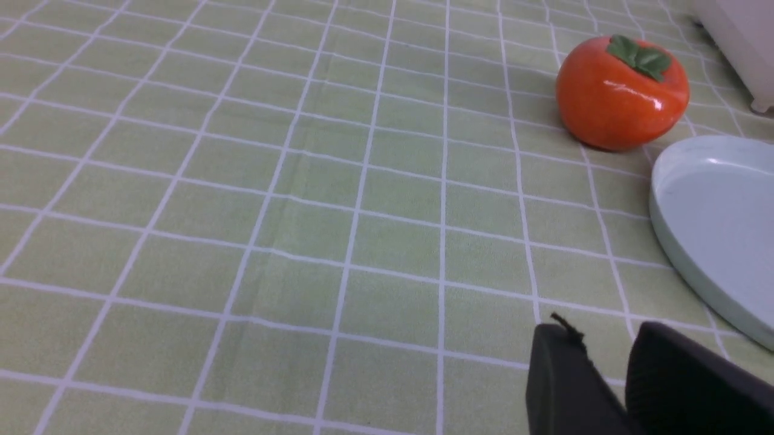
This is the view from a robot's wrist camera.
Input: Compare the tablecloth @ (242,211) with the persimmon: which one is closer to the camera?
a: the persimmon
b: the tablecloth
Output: b
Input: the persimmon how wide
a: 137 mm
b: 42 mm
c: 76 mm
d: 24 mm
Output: c
